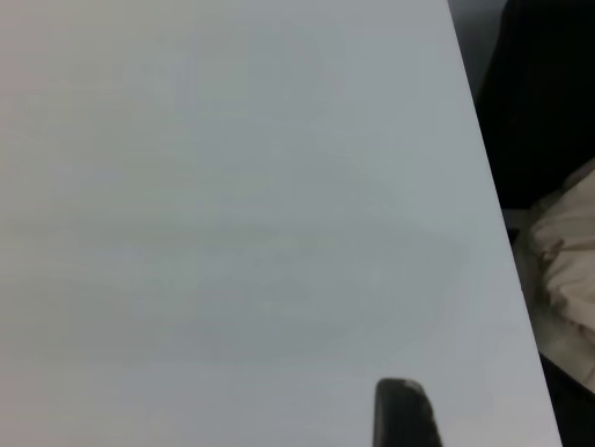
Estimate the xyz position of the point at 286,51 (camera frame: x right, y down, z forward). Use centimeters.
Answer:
(-1.0, -15.7, 64.7)

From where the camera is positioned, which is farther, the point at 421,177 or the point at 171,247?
the point at 421,177

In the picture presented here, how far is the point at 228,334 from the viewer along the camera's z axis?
49.2cm

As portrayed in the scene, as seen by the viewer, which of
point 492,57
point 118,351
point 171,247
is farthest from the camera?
point 492,57

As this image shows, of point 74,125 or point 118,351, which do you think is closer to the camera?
point 118,351

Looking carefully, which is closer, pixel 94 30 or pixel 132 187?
pixel 132 187

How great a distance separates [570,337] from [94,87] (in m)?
0.562

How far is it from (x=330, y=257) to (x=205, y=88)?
0.631 ft

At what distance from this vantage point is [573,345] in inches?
30.89

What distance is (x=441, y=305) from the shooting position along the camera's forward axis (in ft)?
1.735

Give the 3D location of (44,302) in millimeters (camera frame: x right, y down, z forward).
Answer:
(-177, 56, 486)

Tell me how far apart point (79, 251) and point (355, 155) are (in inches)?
9.35

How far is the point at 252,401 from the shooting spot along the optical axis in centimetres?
47.0

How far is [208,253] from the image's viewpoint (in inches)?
20.66

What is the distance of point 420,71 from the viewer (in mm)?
656

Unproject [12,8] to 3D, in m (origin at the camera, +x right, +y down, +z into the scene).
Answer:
(-0.256, -0.193, 0.630)

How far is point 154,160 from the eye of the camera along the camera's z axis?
0.563 m

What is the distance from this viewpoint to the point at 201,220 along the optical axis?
0.539 metres

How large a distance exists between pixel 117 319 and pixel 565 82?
0.678m

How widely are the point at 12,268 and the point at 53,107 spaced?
0.151m

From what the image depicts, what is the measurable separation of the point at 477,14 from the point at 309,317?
0.588 metres

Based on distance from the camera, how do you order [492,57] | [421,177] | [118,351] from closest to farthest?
1. [118,351]
2. [421,177]
3. [492,57]

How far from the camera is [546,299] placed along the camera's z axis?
2.646 feet
